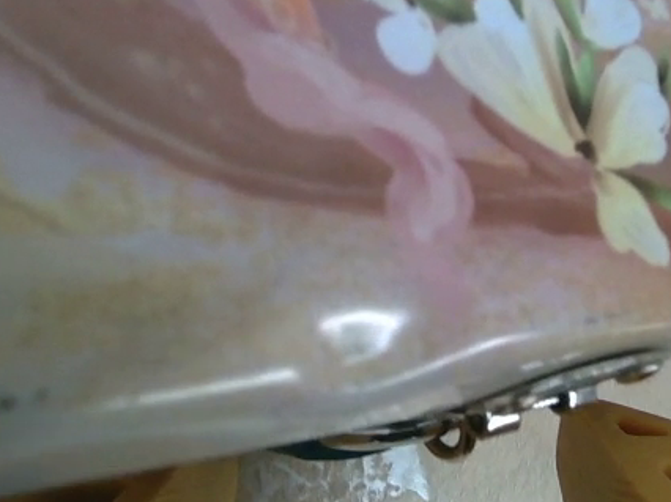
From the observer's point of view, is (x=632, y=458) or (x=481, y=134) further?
(x=632, y=458)

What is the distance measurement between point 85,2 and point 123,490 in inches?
2.24

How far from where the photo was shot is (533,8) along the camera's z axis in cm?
5.0

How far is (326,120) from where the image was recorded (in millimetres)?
39

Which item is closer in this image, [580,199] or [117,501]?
[580,199]

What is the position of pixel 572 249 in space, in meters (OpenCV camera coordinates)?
(0.018, 0.000, 0.045)

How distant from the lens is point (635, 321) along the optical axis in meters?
0.046

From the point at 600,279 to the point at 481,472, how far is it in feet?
0.338

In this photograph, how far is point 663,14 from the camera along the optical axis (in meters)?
0.060

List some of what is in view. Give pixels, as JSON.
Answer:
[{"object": "padlock", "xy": [311, 450]}]

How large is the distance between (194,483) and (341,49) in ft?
0.205

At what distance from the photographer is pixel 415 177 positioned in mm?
41

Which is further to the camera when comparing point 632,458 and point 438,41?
point 632,458

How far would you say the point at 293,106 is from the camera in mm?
38

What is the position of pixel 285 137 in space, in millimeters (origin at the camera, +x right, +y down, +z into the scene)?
(-3, -7, 37)

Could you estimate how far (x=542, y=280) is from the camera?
1.68 inches

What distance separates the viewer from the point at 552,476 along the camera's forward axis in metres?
0.144

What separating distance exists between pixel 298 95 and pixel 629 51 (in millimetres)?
36
